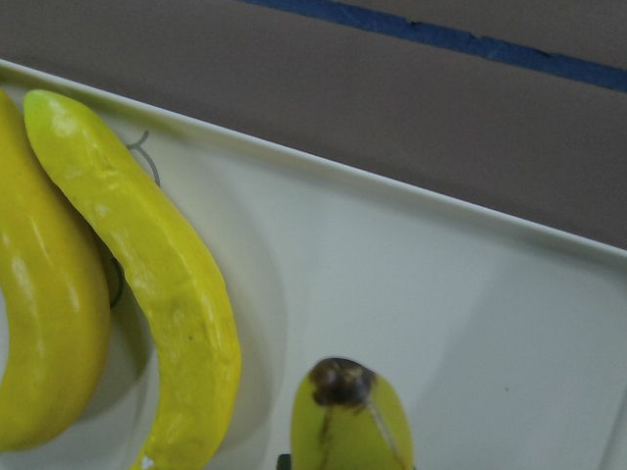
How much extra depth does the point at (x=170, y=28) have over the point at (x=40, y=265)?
Something like 0.030 m.
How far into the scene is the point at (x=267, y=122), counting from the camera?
The point at (x=267, y=122) sits about 0.223 m away.
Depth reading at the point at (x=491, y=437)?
0.215 m or so.
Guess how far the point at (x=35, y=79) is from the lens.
The point at (x=35, y=79) sits about 0.228 m away.
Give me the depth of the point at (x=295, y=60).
0.222 m from the camera.
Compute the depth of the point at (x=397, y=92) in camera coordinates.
Close to 0.217 m.
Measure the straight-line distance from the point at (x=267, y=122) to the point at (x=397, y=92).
About 0.064 m, straight-line.
